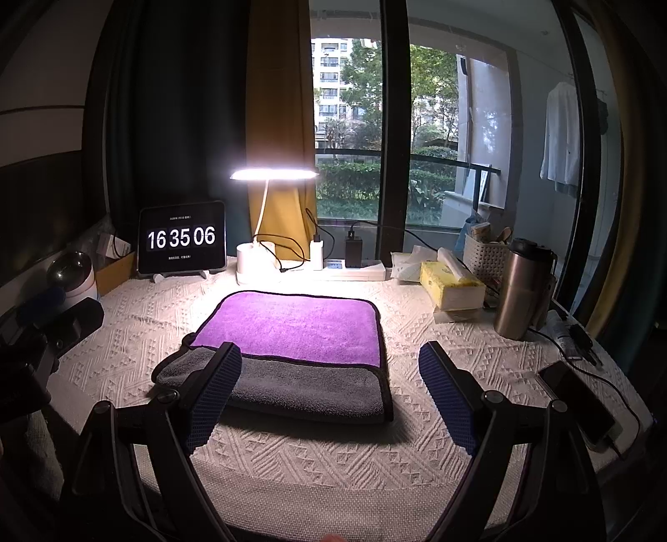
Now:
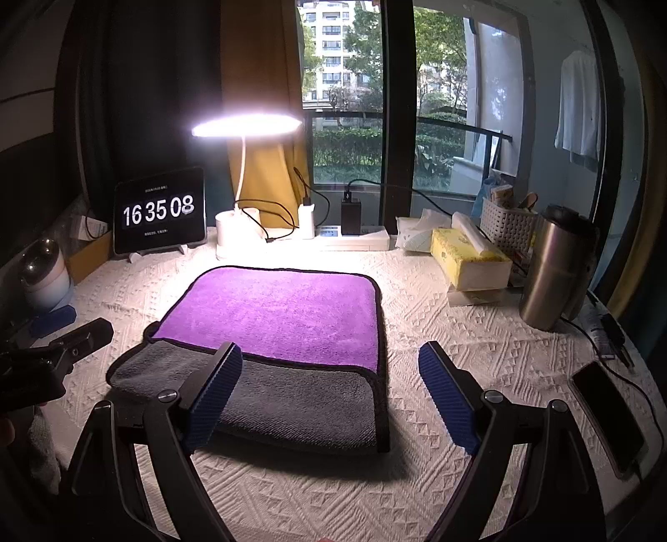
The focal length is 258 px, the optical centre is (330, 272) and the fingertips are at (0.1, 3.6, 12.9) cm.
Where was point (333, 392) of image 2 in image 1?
[348, 382]
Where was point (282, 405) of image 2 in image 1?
[311, 391]
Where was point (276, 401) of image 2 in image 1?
[306, 388]
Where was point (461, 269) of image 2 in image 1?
[443, 293]
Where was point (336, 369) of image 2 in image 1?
[349, 366]
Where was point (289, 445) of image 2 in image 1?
[319, 418]
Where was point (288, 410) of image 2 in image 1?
[316, 393]
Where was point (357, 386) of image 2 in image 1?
[366, 377]
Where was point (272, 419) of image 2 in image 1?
[306, 399]
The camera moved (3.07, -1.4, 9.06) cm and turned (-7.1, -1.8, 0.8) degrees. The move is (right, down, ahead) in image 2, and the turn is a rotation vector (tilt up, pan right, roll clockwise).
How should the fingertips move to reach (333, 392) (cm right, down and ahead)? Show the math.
In image 1: (348, 382)
Lens distortion: small
Without the rotation = (348, 382) rotated by (7.1, 1.8, -0.8) degrees = (356, 346)
Disparity in y = 346 − 392 = -46 px
Pixels from centre = 346 − 272 = 74 px
Depth = (focal length × move down − pixels from centre × move ahead) / disparity = (258 × (-1.4) − 74 × 9.06) / (-46) = (-361.2 − 670.44) / (-46) = -1031.64 / (-46) = 22.4 cm
Right of the camera ≈ 0.3 cm
Down from the camera ≈ 11.4 cm
From the fingertips = (right, down, depth) − fingertips = (0.3, 11.4, 22.4) − (0.1, 3.6, 12.9) = (0.2, 7.8, 9.5) cm
Would closing now pinch that exact spot? no
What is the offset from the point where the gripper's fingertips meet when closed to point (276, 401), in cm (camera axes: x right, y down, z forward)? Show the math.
In image 1: (306, 388)
Lens distortion: large, but it has little effect on this depth
Without the rotation = (306, 388) rotated by (7.1, 1.8, -0.8) degrees = (316, 351)
Disparity in y = 351 − 401 = -50 px
Pixels from centre = 351 − 272 = 79 px
Depth = (focal length × move down − pixels from centre × move ahead) / disparity = (258 × (-1.4) − 79 × 9.06) / (-50) = (-361.2 − 715.74) / (-50) = -1076.94 / (-50) = 21.5 cm
Right of the camera ≈ -5.0 cm
Down from the camera ≈ 12.0 cm
From the fingertips = (right, down, depth) − fingertips = (-5.0, 12.0, 21.5) − (0.1, 3.6, 12.9) = (-5.1, 8.4, 8.6) cm
Would closing now pinch that exact spot? no
